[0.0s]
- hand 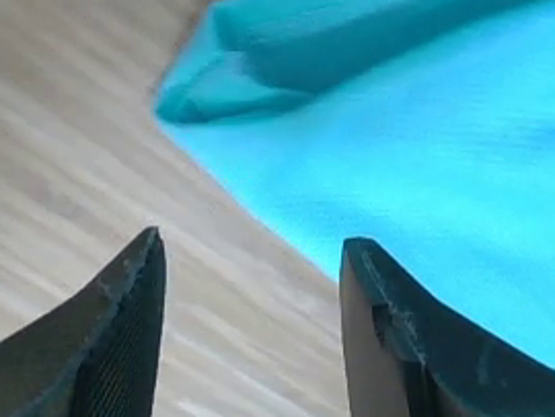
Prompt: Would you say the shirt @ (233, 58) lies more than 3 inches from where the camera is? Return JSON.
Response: {"value": true}

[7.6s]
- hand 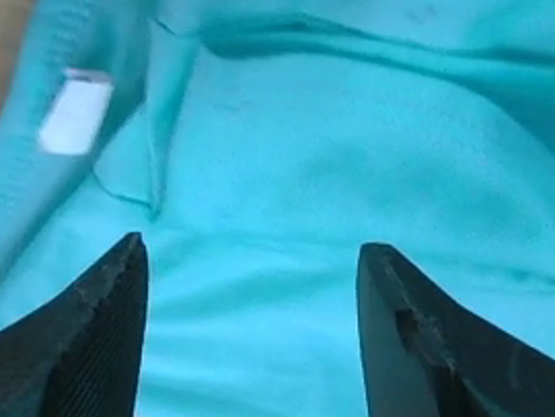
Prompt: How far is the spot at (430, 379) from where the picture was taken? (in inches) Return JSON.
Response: {"value_in": 3.4}

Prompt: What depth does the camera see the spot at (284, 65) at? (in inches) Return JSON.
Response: {"value_in": 7.5}

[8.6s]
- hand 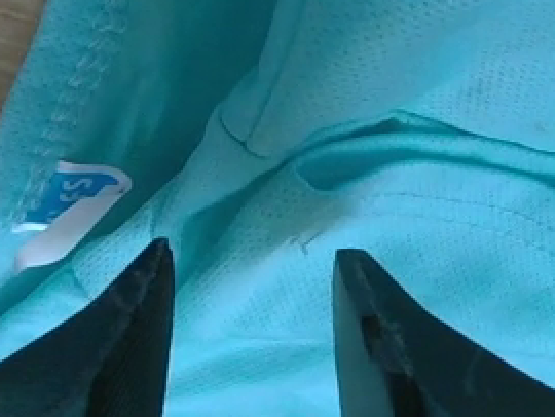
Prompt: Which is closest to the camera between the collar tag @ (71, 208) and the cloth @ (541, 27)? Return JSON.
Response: {"value": "cloth"}

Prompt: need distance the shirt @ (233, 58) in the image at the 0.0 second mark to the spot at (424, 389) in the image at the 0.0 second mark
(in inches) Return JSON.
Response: {"value_in": 4.0}

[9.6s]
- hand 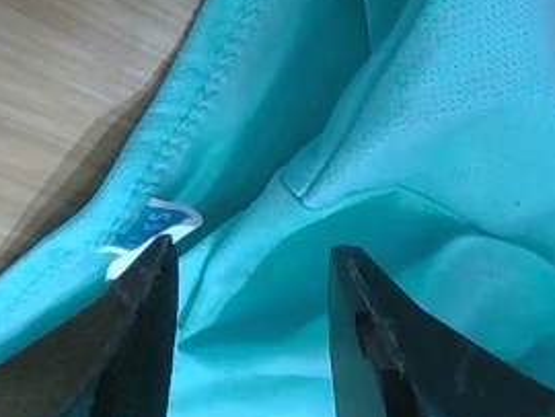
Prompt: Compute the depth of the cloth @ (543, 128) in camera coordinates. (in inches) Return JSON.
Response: {"value_in": 6.8}

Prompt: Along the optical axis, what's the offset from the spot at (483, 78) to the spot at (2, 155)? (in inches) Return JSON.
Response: {"value_in": 0.9}

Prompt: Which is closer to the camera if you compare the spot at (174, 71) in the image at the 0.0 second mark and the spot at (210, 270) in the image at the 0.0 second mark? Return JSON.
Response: {"value": "spot at (174, 71) in the image at the 0.0 second mark"}

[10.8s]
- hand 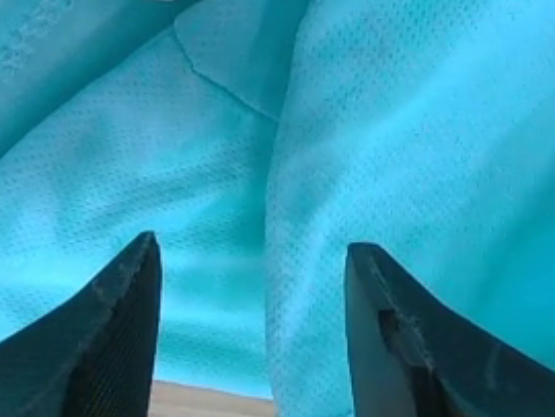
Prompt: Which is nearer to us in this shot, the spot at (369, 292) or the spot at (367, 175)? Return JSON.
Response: {"value": "spot at (369, 292)"}

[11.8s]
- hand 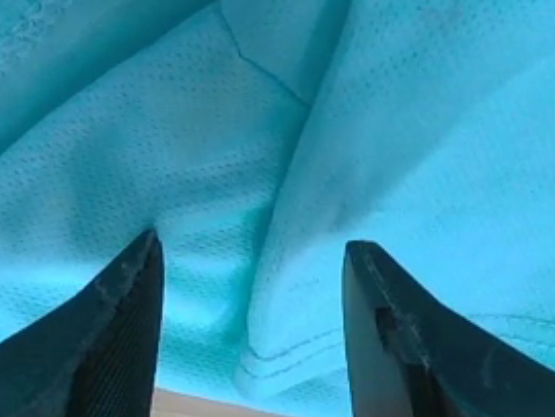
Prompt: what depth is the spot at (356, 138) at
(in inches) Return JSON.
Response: {"value_in": 5.4}

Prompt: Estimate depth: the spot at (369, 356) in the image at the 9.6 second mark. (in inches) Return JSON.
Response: {"value_in": 3.7}

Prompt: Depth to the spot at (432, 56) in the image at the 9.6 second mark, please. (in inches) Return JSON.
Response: {"value_in": 5.8}

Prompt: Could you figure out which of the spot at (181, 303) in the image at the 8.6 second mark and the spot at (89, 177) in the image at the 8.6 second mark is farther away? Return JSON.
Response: {"value": "spot at (181, 303) in the image at the 8.6 second mark"}

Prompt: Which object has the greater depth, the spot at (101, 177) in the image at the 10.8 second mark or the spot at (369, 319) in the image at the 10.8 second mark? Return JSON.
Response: {"value": "spot at (101, 177) in the image at the 10.8 second mark"}

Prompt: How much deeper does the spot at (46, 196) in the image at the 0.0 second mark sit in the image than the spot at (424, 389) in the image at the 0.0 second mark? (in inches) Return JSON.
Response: {"value_in": 4.2}

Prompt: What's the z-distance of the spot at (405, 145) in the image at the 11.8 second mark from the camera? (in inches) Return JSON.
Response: {"value_in": 5.5}

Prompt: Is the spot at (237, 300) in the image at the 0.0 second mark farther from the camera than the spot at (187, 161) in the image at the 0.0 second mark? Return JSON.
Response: {"value": true}

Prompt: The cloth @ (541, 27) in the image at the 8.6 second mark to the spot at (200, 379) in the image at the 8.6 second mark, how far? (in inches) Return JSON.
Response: {"value_in": 5.0}

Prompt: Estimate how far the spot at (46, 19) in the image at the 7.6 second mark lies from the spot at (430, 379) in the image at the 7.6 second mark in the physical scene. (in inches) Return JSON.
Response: {"value_in": 5.8}

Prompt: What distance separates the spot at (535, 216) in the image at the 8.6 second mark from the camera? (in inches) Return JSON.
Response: {"value_in": 6.8}

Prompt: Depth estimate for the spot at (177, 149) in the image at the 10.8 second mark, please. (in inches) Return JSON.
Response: {"value_in": 6.2}

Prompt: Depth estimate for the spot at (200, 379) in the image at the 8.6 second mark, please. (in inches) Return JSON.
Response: {"value_in": 8.3}

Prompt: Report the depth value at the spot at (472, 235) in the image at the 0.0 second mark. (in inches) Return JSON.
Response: {"value_in": 8.0}

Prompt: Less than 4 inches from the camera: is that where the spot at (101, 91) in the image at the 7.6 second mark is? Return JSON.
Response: {"value": false}

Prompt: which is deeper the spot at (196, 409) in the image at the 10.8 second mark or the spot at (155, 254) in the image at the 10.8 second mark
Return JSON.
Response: {"value": "spot at (196, 409) in the image at the 10.8 second mark"}

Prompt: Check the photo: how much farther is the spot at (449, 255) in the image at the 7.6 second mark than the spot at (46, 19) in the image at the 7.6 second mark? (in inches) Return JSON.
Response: {"value_in": 1.2}

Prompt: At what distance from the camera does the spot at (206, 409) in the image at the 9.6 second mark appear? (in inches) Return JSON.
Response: {"value_in": 10.1}

